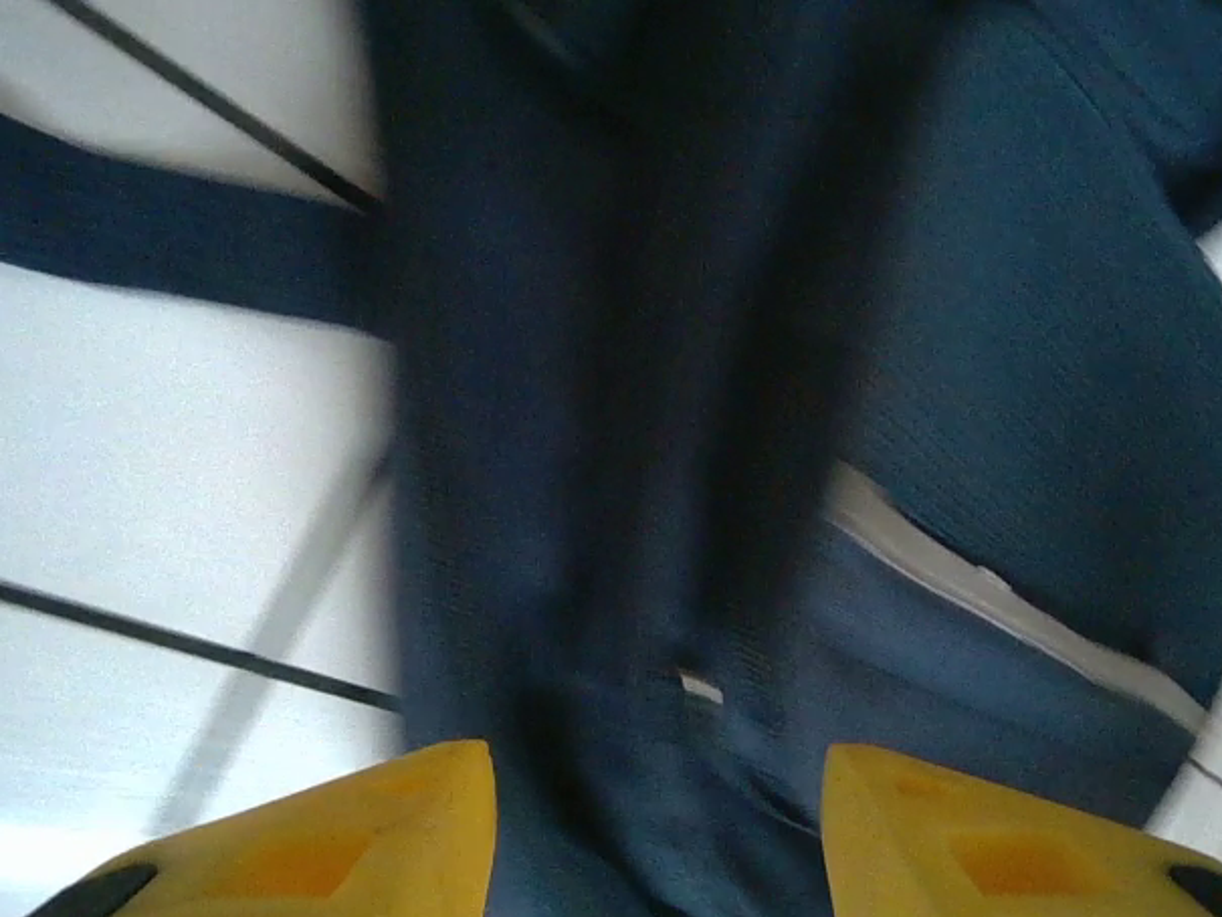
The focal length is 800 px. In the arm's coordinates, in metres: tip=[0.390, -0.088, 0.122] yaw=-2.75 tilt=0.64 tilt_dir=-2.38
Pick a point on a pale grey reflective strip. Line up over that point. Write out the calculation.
Pale grey reflective strip: pixel (932, 566)
Spot straight below the gripper: (369, 538)
Gap right in the picture ~ 0.134 m
Gap up in the picture ~ -0.016 m
Picture right, in the arm's axes = (cos(yaw), sin(yaw)) = (cos(-2.75), sin(-2.75)) = (-0.924, -0.382)
Picture up, in the arm's axes = (-sin(yaw), cos(yaw)) = (0.382, -0.924)
Move = gap right * picture right + gap up * picture up = 0.134 * (-0.924, -0.382) + (-0.016) * (0.382, -0.924) = (-0.130, -0.036) m
Target = tip + move = (0.390, -0.088) + (-0.130, -0.036) = (0.260, -0.124) m
Distance to move = sqrt((-0.130)**2 + (-0.036)**2) = 0.135 m
Lined up before the move (within 0.02 m)? 0.135 >= 0.02, so no
